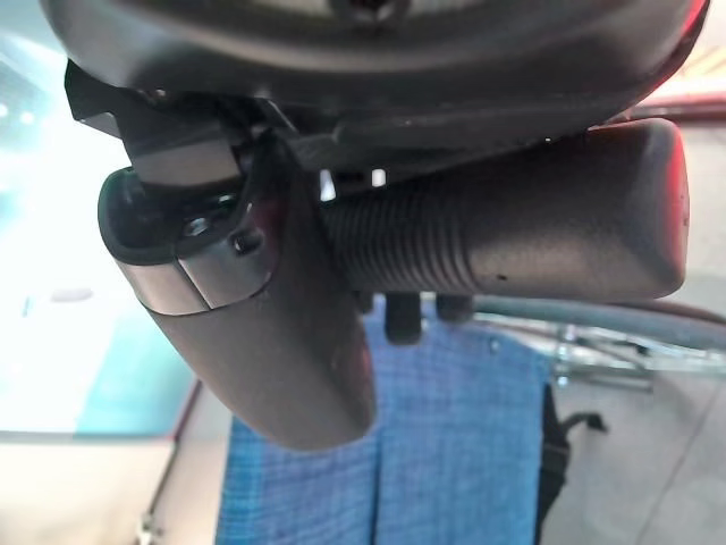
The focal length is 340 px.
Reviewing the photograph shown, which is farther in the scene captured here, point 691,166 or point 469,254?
point 691,166

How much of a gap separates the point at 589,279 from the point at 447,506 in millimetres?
277

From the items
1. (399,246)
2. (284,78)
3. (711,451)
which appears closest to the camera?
(284,78)

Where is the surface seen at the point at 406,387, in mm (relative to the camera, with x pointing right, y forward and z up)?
(33, 254, -78)

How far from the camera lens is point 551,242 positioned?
56 millimetres

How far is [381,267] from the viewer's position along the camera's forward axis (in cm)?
7.1

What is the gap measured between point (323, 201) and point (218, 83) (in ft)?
0.128

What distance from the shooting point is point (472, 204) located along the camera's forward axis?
62mm

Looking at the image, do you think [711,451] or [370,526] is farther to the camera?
[711,451]

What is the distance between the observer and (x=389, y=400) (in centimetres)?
24.2

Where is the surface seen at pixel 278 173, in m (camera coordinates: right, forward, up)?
(-0.014, 0.057, 0.018)

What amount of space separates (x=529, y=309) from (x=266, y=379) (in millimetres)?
315

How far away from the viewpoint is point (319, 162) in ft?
0.242

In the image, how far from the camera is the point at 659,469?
0.529 metres

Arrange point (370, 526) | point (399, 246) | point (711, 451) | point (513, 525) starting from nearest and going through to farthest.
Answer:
point (399, 246)
point (370, 526)
point (513, 525)
point (711, 451)

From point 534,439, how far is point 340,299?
400 millimetres

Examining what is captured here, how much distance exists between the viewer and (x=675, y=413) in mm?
531

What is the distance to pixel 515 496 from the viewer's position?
34.1 cm

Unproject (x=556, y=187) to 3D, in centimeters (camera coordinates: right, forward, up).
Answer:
(3.2, 5.6, 1.6)

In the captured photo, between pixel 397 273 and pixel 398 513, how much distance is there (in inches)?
9.01

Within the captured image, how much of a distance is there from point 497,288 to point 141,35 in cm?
6.4

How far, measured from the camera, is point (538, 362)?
0.391m

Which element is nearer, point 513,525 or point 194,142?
point 194,142
